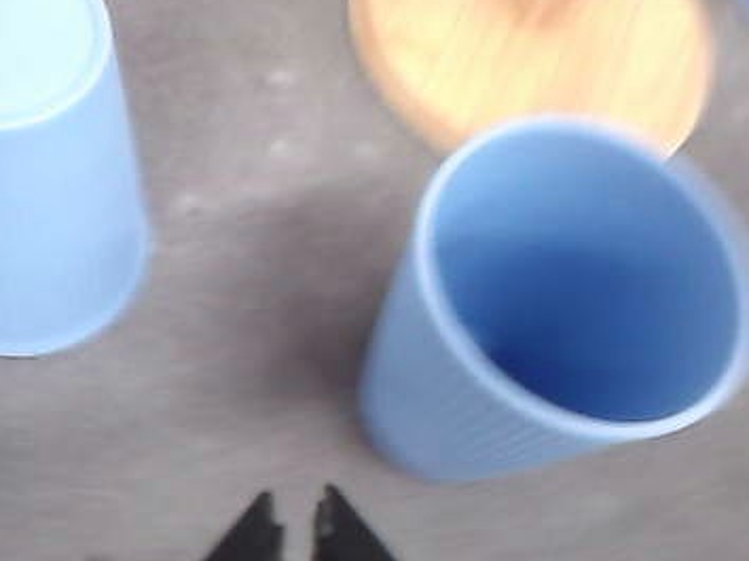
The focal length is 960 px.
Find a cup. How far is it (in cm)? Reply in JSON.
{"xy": [574, 308], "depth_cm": 29.5}
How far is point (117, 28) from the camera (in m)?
0.368
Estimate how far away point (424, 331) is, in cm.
22.8
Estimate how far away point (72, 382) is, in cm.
30.8
